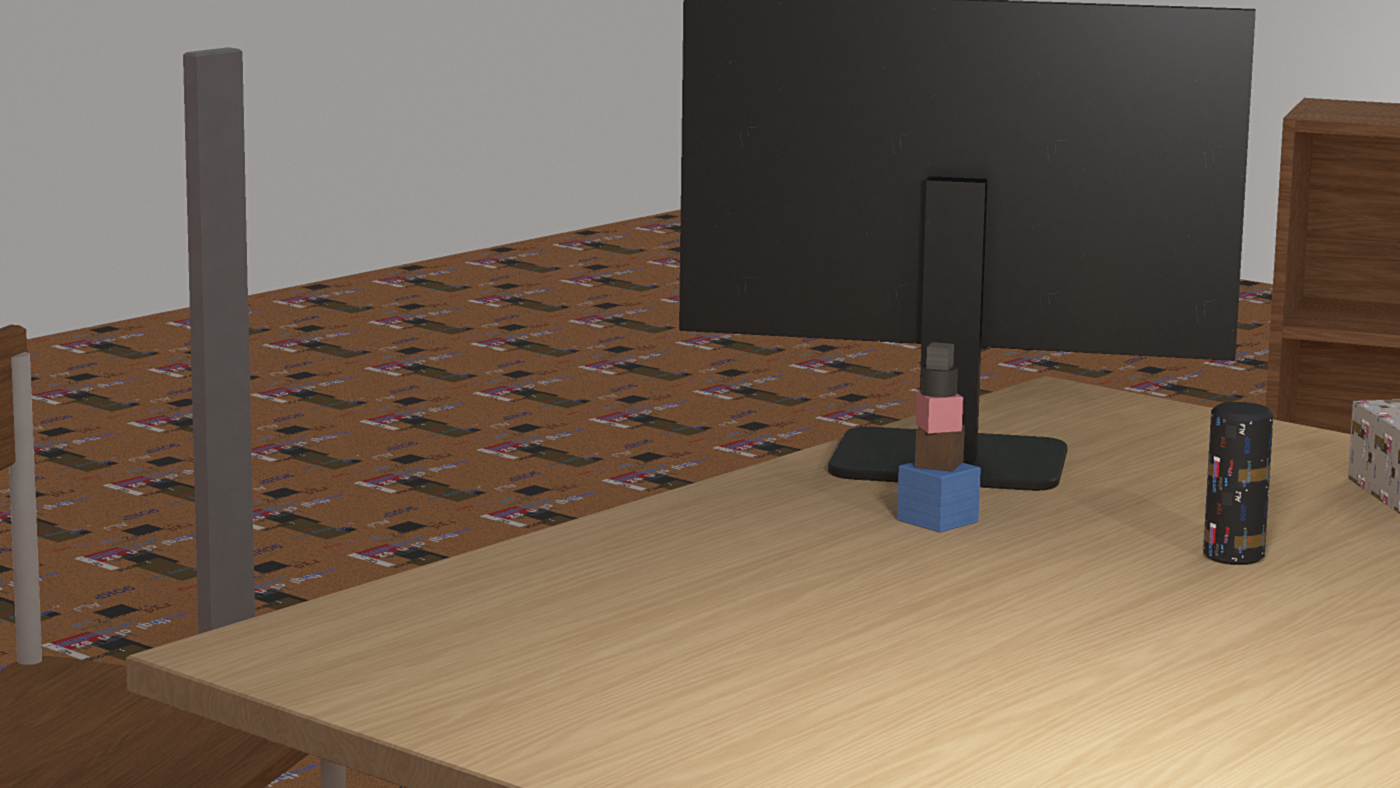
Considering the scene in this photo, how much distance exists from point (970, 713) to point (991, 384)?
4591 millimetres

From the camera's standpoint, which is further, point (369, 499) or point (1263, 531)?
point (369, 499)

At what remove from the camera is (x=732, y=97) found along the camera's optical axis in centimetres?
286.1

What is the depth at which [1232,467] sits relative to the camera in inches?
101.22

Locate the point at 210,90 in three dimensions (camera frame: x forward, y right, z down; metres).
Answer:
(4.637, -0.754, -0.468)

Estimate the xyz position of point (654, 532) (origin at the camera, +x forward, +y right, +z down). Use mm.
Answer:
(2665, -40, 123)

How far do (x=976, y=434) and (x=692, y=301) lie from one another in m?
0.303

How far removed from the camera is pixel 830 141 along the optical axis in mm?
2854

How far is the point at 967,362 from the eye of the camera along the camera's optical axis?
2853 millimetres

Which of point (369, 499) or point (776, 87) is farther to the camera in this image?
point (369, 499)

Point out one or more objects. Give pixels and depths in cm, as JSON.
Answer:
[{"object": "cylinder", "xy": [939, 382], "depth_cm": 266.6}]

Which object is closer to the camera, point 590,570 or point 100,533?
point 590,570

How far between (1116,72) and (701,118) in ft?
1.295

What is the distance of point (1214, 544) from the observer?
259.5 cm

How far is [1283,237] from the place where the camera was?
14.530 feet

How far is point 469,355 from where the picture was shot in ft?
22.920

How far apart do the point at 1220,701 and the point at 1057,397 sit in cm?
94.7

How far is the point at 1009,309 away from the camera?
2.861 meters
